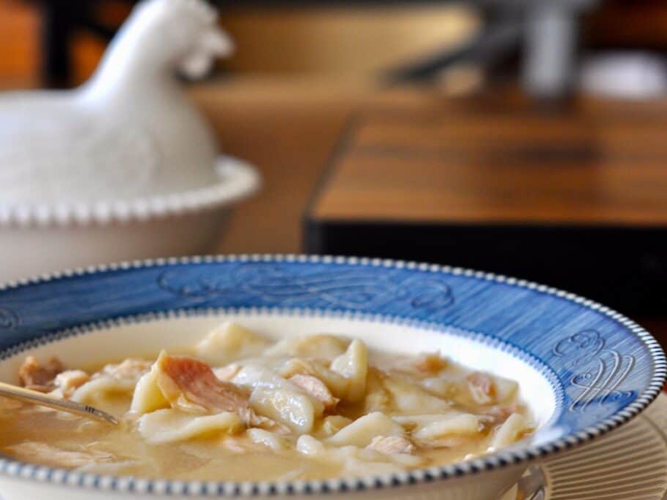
Q1. What's the distance between the white bowl interior at (x=272, y=329) and the shredded chicken piece at (x=56, y=455)?
A1. 11.0 centimetres

